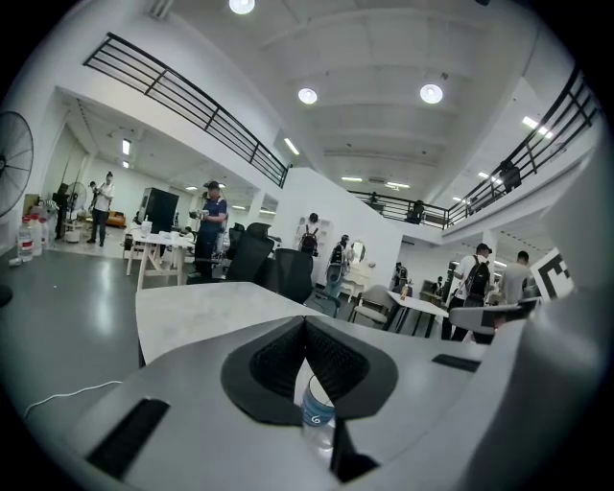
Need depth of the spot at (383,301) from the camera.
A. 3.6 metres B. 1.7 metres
B

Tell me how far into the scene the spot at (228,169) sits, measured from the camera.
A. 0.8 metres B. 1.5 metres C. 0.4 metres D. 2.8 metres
D

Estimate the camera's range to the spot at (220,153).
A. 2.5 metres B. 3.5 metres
A

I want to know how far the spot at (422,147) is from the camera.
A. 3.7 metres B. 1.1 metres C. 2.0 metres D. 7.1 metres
A

